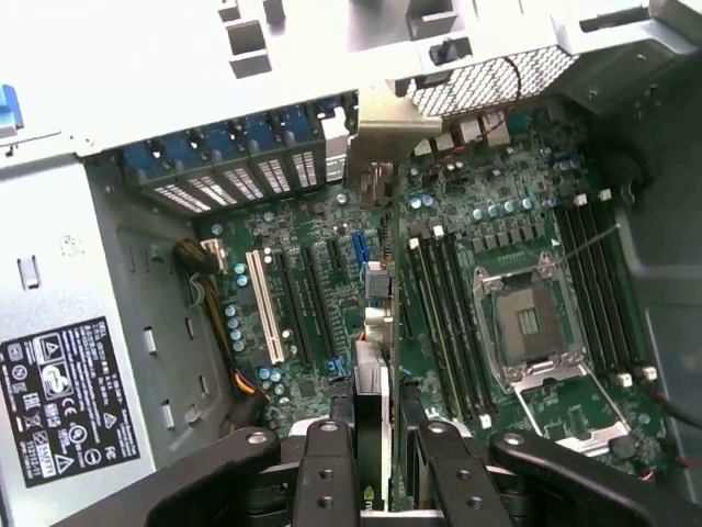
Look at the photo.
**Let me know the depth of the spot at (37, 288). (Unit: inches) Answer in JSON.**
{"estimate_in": 7.4}

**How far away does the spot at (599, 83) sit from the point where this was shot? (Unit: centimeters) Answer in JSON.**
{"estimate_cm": 27.4}

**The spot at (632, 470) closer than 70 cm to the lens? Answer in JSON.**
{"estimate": true}

